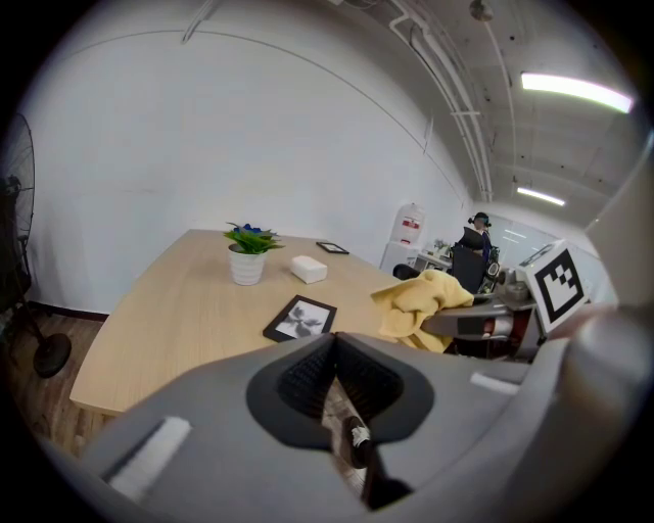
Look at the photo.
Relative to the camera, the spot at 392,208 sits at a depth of 1549 mm.
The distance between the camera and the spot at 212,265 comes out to 438 mm.
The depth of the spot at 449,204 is 2317 mm.
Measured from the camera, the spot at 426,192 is 1790 mm away.
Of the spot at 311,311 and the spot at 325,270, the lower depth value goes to the spot at 311,311.
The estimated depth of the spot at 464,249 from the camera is 1014 mm.
